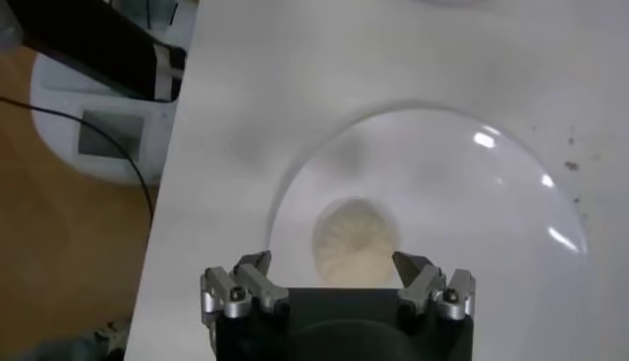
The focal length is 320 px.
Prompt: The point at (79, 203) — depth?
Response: 42.1 inches

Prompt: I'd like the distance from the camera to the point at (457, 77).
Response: 14.5 inches

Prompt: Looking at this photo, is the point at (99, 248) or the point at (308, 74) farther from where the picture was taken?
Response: the point at (99, 248)

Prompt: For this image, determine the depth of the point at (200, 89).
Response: 14.1 inches

